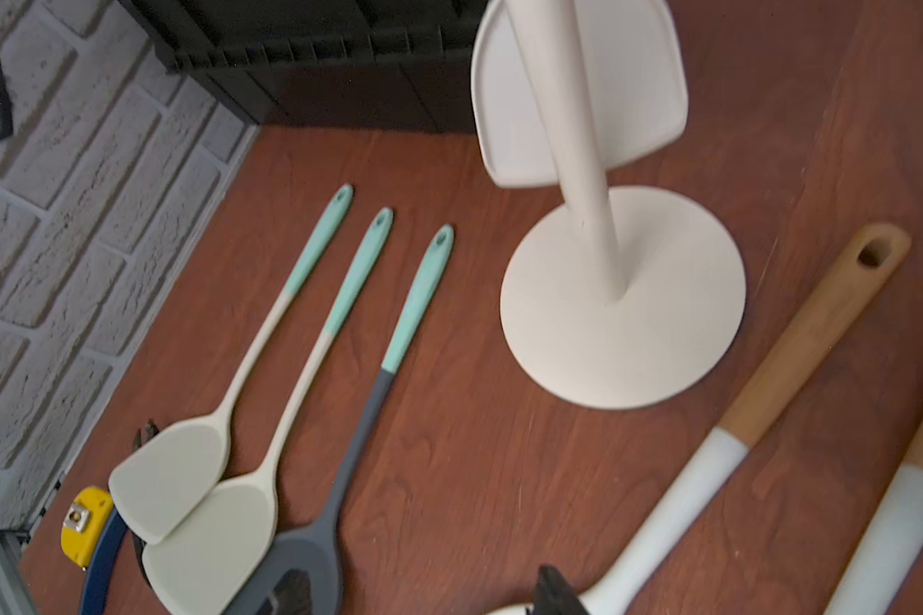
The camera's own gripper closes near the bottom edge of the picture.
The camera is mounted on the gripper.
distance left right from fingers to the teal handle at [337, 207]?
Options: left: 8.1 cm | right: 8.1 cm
left: 8.1 cm
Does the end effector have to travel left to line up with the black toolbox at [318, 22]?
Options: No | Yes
Yes
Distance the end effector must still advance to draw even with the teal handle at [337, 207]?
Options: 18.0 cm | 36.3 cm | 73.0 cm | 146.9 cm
36.3 cm
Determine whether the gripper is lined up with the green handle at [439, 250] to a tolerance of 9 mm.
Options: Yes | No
No
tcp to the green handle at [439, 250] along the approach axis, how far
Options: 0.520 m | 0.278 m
0.278 m
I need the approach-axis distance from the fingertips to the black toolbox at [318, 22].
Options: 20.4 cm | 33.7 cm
33.7 cm
